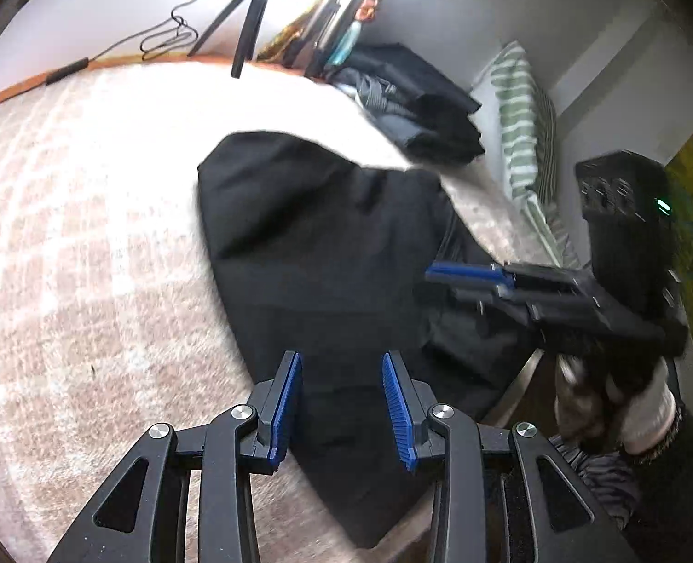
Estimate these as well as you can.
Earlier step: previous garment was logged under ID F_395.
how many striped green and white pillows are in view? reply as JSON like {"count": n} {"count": 1}
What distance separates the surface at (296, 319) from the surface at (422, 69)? approximately 52.7 cm
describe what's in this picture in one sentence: A gripper with blue-padded fingers is over a black piece of fabric on a light checked surface, with a second gripper held by a gloved hand at the right and folded dark clothes near the back.
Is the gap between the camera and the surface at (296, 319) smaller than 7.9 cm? no
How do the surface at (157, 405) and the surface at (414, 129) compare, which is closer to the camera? the surface at (157, 405)
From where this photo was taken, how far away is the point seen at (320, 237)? approximately 18.3 cm
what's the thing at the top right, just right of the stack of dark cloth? a green and white striped pillow
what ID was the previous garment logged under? F_395
